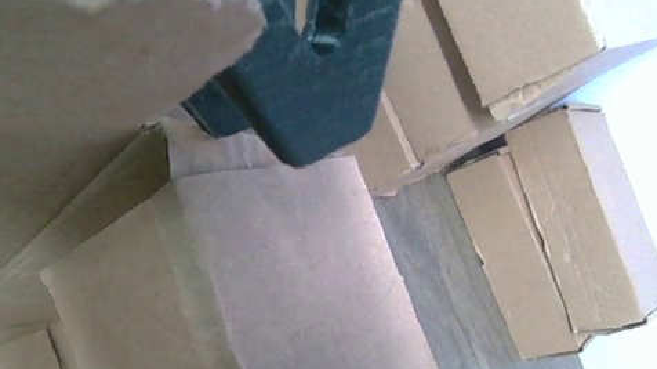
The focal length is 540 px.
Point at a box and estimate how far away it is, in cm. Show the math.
Location: (548, 206)
Opposite edges: (483, 264), (635, 202)
Apparent size = sqrt((635 - 483)^2 + (264 - 202)^2) = 164 px
Physical size: about 13.7 cm
Depth = focal length * physical size / apparent size = 540 * 13.7 / 164 = 45.1 cm
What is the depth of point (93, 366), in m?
0.11
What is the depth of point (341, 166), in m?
0.12
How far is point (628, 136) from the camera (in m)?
0.48
